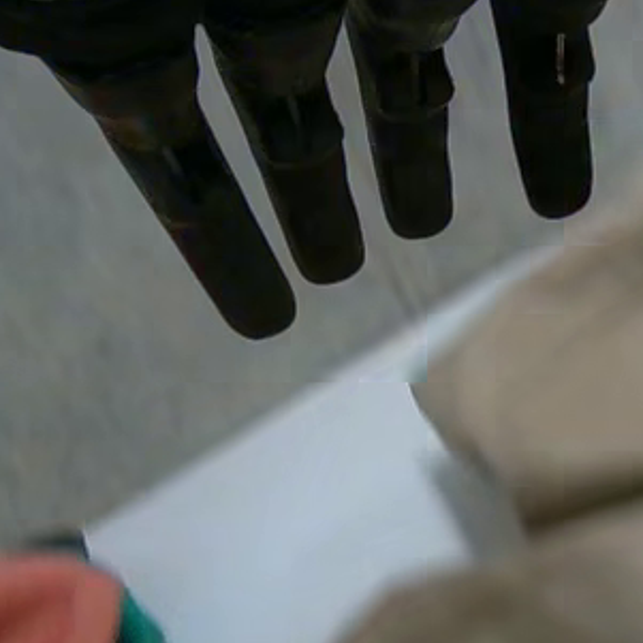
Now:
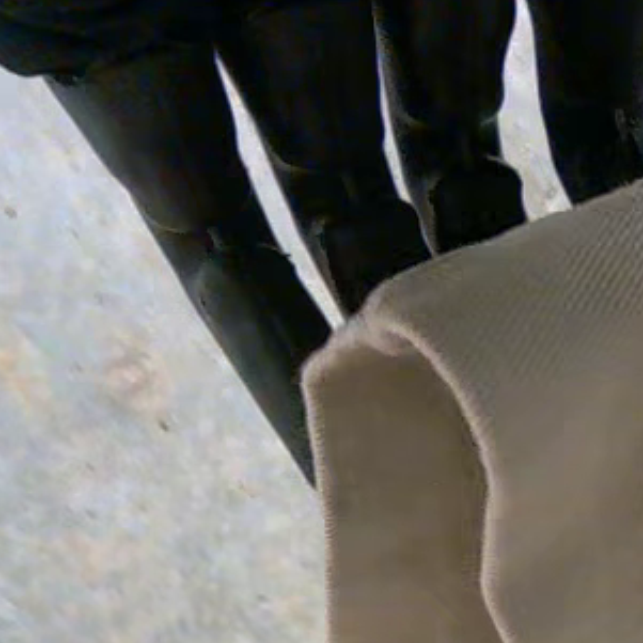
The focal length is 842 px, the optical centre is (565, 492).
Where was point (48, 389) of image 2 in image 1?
out of view
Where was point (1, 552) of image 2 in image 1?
out of view
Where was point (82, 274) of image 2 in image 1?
out of view
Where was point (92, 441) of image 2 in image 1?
out of view
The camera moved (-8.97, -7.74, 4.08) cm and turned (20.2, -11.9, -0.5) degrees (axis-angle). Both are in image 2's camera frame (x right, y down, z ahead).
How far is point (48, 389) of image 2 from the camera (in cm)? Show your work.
In image 1: out of view, so can't triangulate
Depth by eye ≈ 48.9 cm
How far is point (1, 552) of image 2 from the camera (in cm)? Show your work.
In image 1: out of view, so can't triangulate
Depth by eye ≈ 48.1 cm
